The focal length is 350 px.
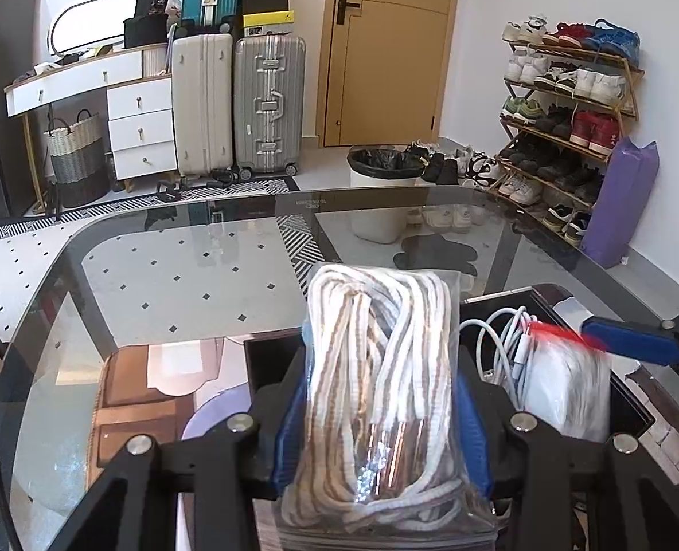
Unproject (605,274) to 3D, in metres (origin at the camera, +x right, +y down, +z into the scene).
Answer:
(0.347, 0.001, 0.367)

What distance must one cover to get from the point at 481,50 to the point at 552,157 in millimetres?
993

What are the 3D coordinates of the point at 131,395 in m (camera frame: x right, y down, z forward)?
(-0.148, 0.084, 0.206)

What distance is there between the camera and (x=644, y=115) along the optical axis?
0.95m

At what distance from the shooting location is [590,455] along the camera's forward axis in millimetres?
61

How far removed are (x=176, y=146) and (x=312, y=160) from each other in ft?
2.73

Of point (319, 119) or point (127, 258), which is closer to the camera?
point (127, 258)

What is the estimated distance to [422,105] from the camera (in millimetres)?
2275

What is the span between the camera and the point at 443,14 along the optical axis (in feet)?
6.15

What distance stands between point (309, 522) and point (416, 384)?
0.192 feet

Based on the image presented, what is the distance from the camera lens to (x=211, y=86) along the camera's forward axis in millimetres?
1412

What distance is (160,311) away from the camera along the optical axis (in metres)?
0.29

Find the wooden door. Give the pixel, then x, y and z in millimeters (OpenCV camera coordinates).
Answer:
(391,15), at (286, -1692, 1823)

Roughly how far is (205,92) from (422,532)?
1.76m

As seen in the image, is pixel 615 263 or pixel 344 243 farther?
pixel 615 263

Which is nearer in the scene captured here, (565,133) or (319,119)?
(565,133)

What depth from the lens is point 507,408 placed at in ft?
0.27

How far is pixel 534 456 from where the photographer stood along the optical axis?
0.201 feet
